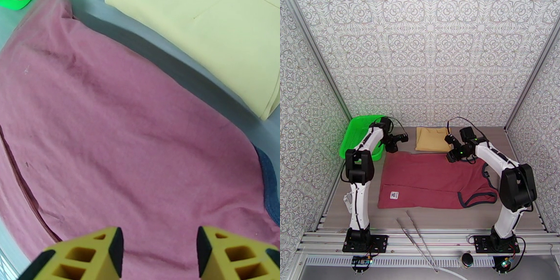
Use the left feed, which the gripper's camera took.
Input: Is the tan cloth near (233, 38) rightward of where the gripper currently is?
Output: Yes
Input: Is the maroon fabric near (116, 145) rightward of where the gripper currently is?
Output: No
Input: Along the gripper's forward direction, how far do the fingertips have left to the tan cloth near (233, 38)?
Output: Approximately 13.7 centimeters
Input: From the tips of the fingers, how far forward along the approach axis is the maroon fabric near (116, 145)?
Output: Approximately 12.6 centimeters
